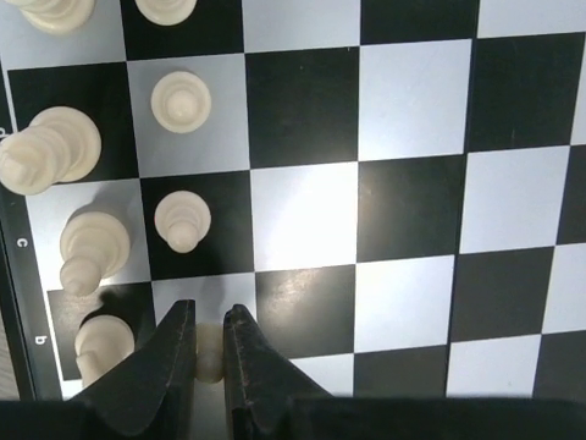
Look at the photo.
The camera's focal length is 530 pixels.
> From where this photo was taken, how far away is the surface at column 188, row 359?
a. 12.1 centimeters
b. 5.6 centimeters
a
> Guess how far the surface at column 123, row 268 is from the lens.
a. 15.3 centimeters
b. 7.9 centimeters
a
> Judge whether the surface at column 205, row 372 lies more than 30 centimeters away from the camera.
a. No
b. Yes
a
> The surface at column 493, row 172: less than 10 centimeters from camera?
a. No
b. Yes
a
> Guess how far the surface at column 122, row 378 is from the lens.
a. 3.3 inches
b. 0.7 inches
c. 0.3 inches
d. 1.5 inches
a
